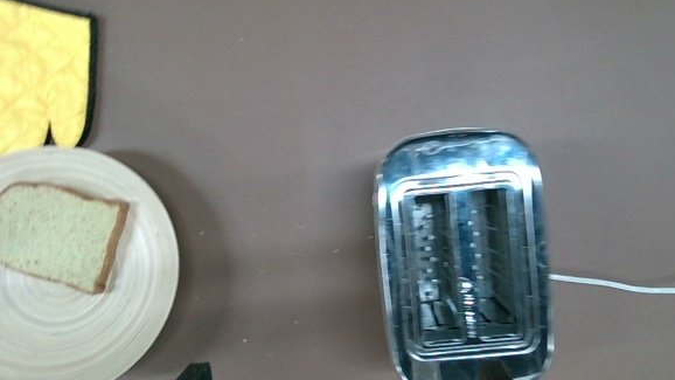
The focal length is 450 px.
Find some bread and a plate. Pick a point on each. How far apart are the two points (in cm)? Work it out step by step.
Bread: at (61, 234), depth ≈ 56.7 cm
Plate: at (68, 342), depth ≈ 59.3 cm
Difference in the image plane ≈ 14.5 cm
Depth difference = 59.3 - 56.7 = 2.6 cm
Distance = sqrt(difference in the image plane^2 + depth difference^2) = sqrt(14.5^2 + 2.6^2) = 14.7 cm
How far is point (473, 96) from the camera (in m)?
0.59
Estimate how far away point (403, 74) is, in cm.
59.2
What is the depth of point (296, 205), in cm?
59.9
